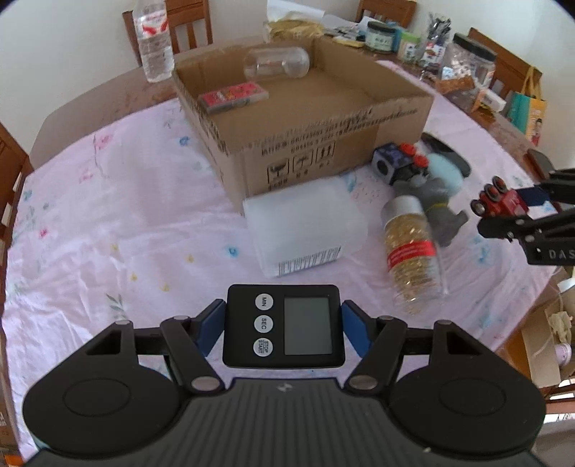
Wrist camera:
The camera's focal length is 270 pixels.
3D dist the point at <357, 121> to the point at <461, 414>: 22.8 centimeters
the point at <461, 414> or the point at <411, 55> in front: The point at <461, 414>
dist the point at <411, 55> to the point at <209, 70>: 49.4 centimeters
closer one (the point at <209, 70>, the point at <350, 254>): The point at <350, 254>
direct distance the point at <115, 197>–the point at <348, 176>: 25.9 centimeters
distance from camera to the point at <115, 197>: 25.3 centimeters
range to the point at <357, 121>: 21.5 centimeters
the point at <348, 176> depth value: 27.3 centimeters
